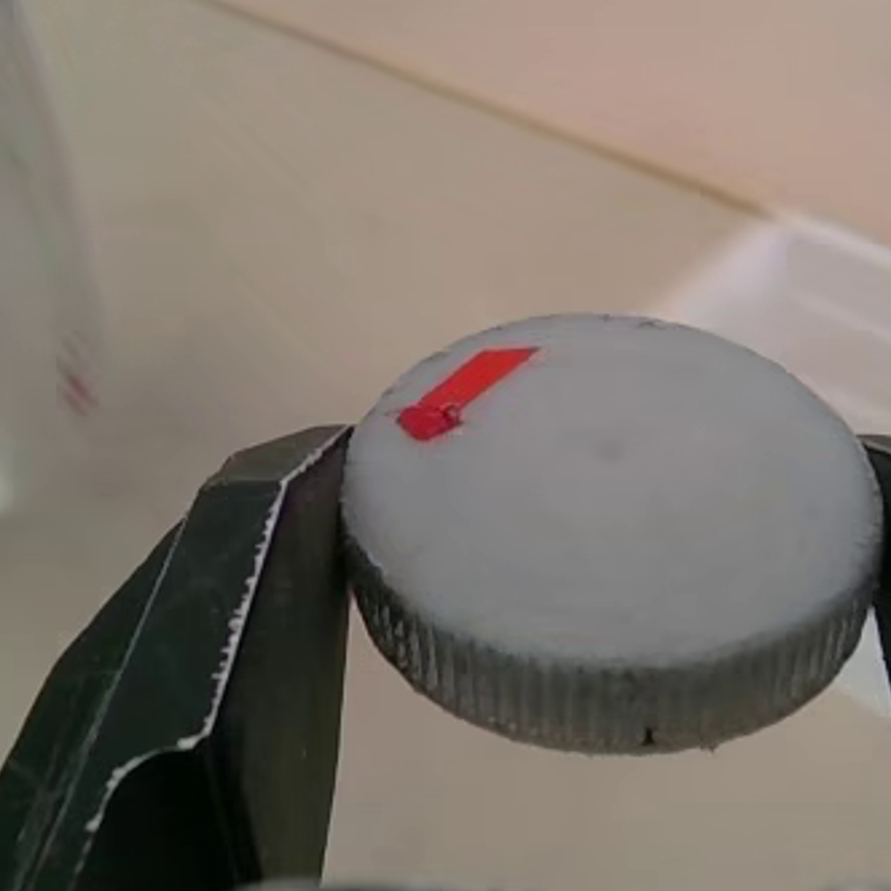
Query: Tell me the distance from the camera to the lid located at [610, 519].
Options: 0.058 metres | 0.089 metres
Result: 0.089 metres
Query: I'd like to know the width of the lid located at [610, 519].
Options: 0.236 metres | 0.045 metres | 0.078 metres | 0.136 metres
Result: 0.045 metres
